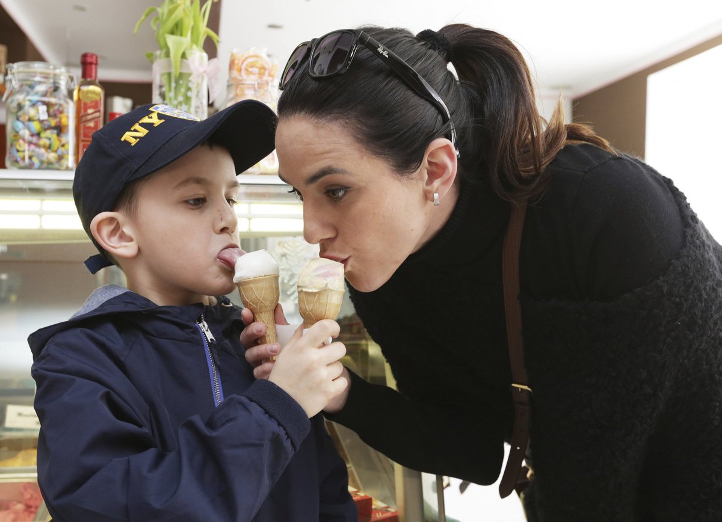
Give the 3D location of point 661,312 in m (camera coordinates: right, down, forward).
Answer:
(0.66, 0.11, 1.42)

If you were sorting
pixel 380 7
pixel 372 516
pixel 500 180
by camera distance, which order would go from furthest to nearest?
1. pixel 380 7
2. pixel 372 516
3. pixel 500 180

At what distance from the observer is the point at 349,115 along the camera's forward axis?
4.66ft

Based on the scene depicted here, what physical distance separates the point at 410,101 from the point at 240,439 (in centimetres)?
82

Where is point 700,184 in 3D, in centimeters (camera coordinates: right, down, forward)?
(414, -93, 786)

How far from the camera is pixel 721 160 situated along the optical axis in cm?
763

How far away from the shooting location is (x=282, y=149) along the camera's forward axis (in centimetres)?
144

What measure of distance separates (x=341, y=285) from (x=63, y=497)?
2.17 feet

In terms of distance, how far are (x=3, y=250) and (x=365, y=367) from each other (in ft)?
4.03

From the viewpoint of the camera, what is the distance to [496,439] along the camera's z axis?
187cm

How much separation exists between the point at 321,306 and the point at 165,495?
490 mm

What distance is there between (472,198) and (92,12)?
21.1ft

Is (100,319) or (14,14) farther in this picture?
(14,14)

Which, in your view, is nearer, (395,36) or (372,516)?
(395,36)

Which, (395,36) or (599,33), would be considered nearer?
(395,36)

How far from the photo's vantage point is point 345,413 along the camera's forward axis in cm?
172

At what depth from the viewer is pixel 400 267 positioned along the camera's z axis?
1799 mm

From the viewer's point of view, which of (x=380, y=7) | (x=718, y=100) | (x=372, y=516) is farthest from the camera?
(x=718, y=100)

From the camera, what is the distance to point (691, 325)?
4.77ft

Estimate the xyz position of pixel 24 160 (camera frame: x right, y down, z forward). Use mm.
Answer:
(-1113, -331, 2129)

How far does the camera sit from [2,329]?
212 centimetres

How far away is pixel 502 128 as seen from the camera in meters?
1.55

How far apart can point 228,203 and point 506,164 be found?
67 cm
